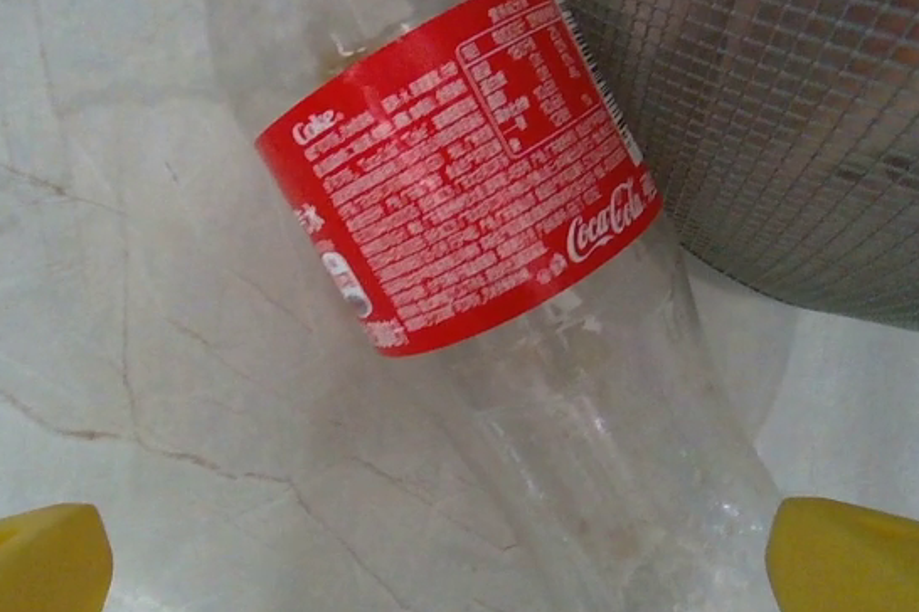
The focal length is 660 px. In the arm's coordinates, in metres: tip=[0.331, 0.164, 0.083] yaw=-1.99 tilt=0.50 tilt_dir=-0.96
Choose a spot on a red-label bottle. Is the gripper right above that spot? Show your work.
Red-label bottle: at (468, 187)
Where the gripper would land: (357, 423)
Gap right in the image: about 0.008 m
Gap up in the image: about 0.049 m
Image right, in the arm's axes = (cos(yaw), sin(yaw)) = (cos(-1.99), sin(-1.99)) = (-0.407, -0.913)
Image up, in the arm's axes = (-sin(yaw), cos(yaw)) = (0.913, -0.407)
Move = gap right * image right + gap up * image up = 0.008 * (-0.407, -0.913) + 0.049 * (0.913, -0.407) = (0.041, -0.027) m
Goal = tip + move = (0.331, 0.164) + (0.041, -0.027) = (0.372, 0.137) m
Length of the move = sqrt(0.041^2 + (-0.027)^2) = 0.049 m
Lined up (within 0.02 m)? 0.049 >= 0.02, so no
